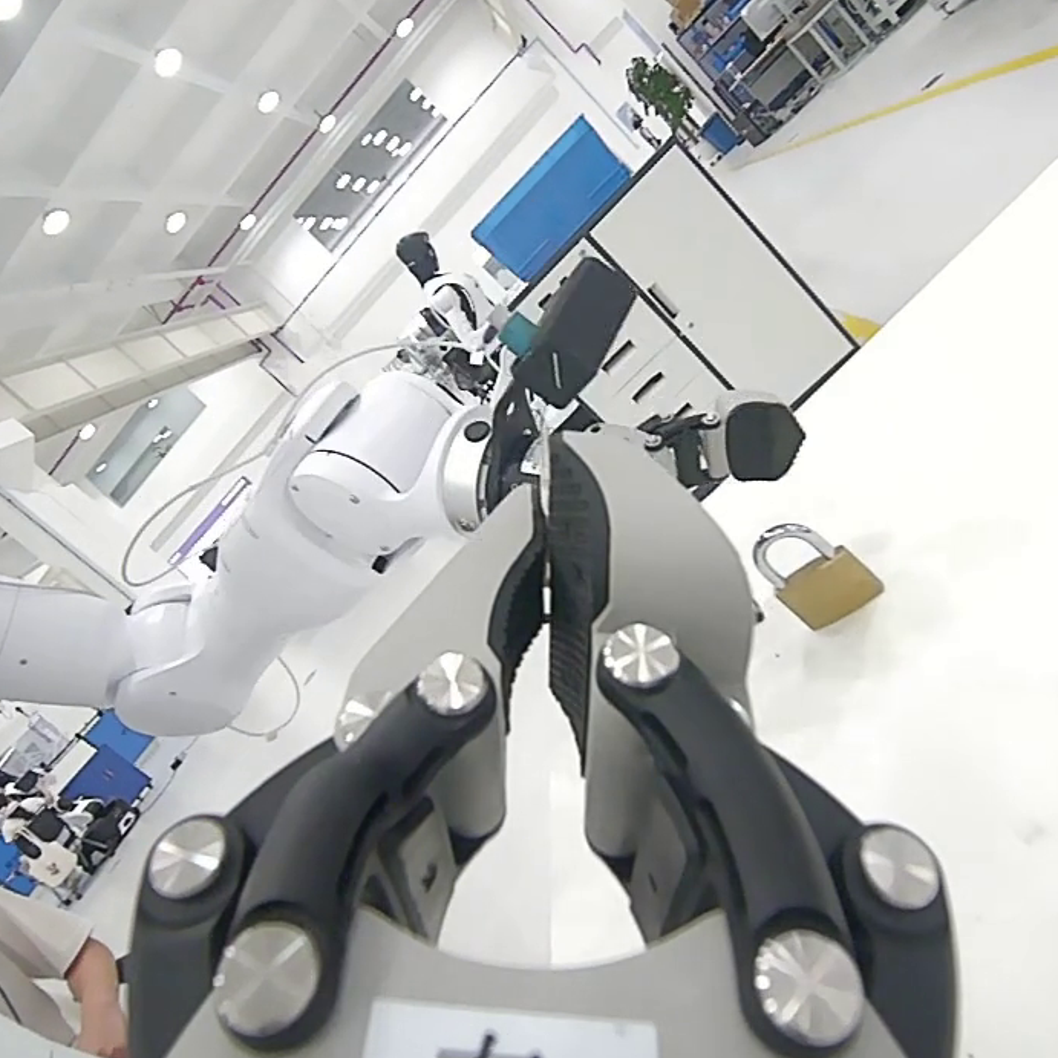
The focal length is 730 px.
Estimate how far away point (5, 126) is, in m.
3.90
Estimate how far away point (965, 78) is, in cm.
360.5
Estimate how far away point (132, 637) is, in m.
0.54
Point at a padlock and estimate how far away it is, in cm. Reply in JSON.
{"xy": [818, 576], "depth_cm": 37.0}
